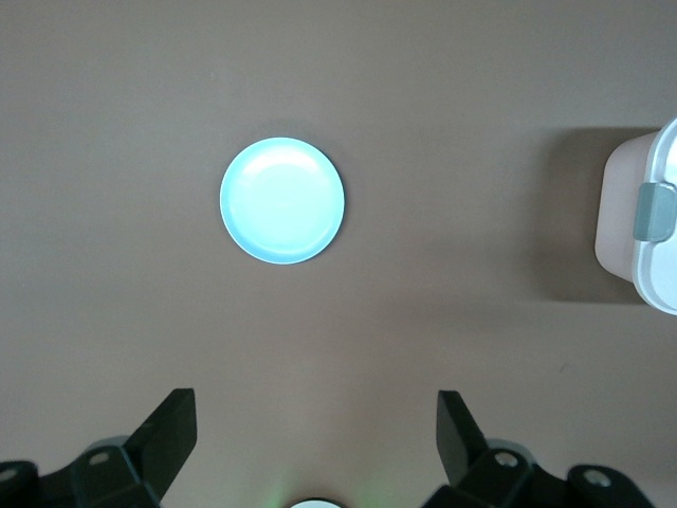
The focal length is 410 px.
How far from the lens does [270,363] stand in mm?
670

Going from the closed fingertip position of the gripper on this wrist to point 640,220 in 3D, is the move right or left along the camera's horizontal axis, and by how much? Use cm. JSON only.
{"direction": "right", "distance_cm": 34.6}

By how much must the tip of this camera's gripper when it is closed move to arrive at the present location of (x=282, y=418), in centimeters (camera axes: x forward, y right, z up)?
(52.2, -8.9, -20.7)

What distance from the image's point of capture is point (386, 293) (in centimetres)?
64.0

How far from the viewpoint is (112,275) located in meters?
0.658

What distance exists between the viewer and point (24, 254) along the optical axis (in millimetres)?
660

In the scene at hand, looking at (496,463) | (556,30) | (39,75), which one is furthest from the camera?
(39,75)

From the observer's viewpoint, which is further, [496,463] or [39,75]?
[39,75]

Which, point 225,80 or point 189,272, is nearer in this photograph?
point 225,80

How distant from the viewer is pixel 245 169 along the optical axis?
0.608 meters

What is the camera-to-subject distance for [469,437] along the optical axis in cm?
11.8

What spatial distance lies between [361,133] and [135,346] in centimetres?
50.2

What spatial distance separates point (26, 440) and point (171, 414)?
2.696 ft

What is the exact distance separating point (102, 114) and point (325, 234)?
383mm

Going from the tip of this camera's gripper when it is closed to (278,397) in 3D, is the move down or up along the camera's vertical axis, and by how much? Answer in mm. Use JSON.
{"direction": "down", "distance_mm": 169}

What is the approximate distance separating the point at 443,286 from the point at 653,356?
347 millimetres

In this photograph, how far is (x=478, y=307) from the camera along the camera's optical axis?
0.636 meters

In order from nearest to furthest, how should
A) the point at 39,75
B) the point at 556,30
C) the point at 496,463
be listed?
the point at 496,463, the point at 556,30, the point at 39,75

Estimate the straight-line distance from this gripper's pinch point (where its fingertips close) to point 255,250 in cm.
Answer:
48.4

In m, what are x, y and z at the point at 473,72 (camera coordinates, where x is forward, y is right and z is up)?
(0.577, 0.186, 0.263)

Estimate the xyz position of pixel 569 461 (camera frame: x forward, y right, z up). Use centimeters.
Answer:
(67.4, 37.8, -33.8)

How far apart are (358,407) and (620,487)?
61.5cm

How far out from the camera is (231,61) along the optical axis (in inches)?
23.29

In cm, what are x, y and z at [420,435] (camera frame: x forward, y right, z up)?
(67.9, 13.1, -29.4)

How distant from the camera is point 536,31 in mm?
563

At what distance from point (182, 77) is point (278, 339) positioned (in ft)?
1.386

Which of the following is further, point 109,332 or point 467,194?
point 109,332
